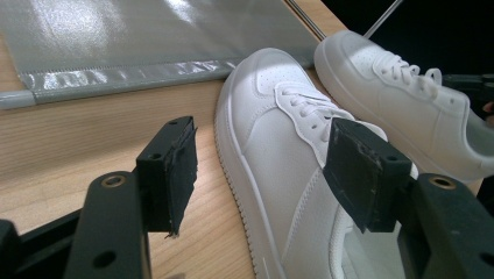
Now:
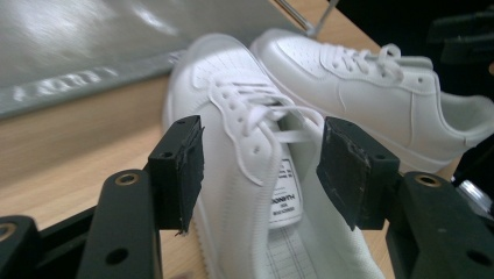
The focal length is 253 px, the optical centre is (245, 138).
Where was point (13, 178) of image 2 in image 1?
[82, 155]
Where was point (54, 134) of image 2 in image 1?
[118, 119]
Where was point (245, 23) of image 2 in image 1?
[285, 44]
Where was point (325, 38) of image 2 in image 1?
hidden
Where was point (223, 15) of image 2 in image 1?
[266, 33]
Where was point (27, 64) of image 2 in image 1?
[97, 51]
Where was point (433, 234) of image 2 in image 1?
on the gripper
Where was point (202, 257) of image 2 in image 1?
[250, 258]
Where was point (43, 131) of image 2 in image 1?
[109, 115]
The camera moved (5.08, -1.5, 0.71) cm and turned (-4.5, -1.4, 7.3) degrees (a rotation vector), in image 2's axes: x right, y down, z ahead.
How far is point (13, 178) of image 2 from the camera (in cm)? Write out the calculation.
In image 1: (82, 155)
Lens distortion: small
With the camera's turn undone = (82, 155) rotated by (4.5, 1.4, -7.3) degrees = (94, 155)
Disparity in x = 94 - 13 = 81 px
Pixels from centre = 94 - 245 = -151 px
Depth = (focal length * move right - pixels from centre * move ahead) / disparity = (253 * 5.08 - (-151) * 0.71) / 81 = (1285.24 - (-107.21)) / 81 = 1392.45 / 81 = 17.2 cm
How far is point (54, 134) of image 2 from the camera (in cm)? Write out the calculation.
In image 1: (118, 119)
Lens distortion: small
With the camera's turn undone = (118, 119) rotated by (4.5, 1.4, -7.3) degrees = (122, 115)
Disparity in x = 122 - 54 = 68 px
Pixels from centre = 122 - 245 = -123 px
Depth = (focal length * move right - pixels from centre * move ahead) / disparity = (253 * 5.08 - (-123) * 0.71) / 68 = (1285.24 - (-87.33)) / 68 = 1372.57 / 68 = 20.2 cm
